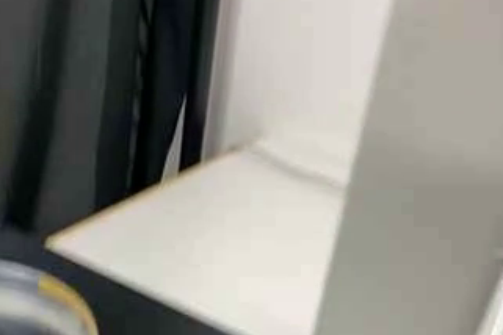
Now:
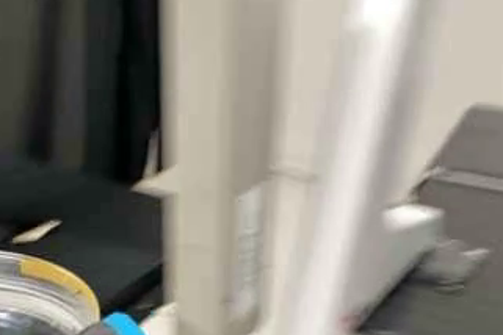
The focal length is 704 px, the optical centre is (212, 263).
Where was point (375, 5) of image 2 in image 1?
out of view
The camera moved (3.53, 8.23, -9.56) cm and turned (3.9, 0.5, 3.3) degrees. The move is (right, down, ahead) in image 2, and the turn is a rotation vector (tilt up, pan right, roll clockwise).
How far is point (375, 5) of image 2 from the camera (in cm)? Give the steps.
Match in image 1: out of view, so can't triangulate
Depth: about 25.5 cm
